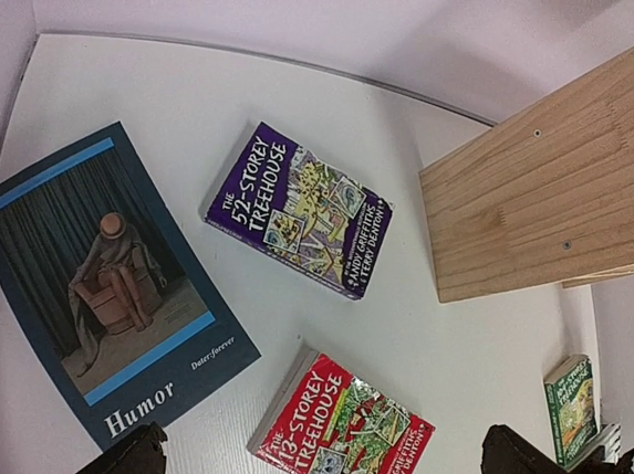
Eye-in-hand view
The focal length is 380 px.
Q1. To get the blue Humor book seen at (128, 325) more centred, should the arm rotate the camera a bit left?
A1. yes

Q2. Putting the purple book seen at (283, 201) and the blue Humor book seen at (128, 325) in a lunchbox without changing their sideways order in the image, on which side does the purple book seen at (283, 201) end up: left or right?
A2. right

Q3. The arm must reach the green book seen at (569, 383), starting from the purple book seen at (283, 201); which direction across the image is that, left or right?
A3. right

